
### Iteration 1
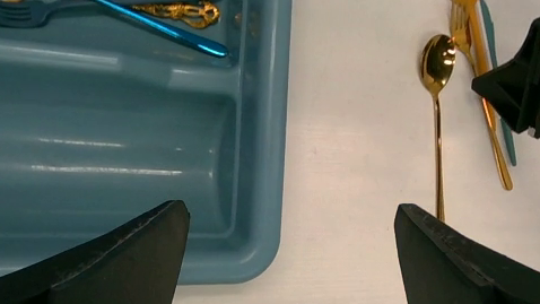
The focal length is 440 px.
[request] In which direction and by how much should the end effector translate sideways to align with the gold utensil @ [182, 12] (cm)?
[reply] Left by 10 centimetres.
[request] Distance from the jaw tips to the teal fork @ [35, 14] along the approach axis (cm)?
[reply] 20 centimetres.
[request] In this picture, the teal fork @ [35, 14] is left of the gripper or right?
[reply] Left.

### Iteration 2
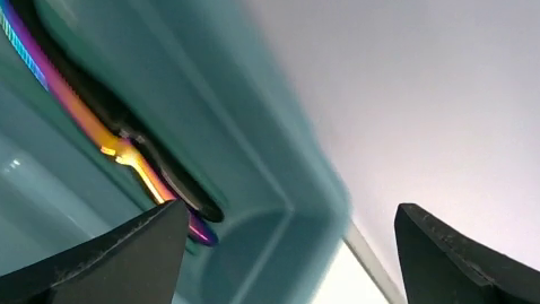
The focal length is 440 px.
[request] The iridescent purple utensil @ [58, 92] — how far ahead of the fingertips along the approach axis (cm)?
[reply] 10 centimetres.
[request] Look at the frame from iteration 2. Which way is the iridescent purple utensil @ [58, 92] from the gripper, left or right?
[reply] Left.
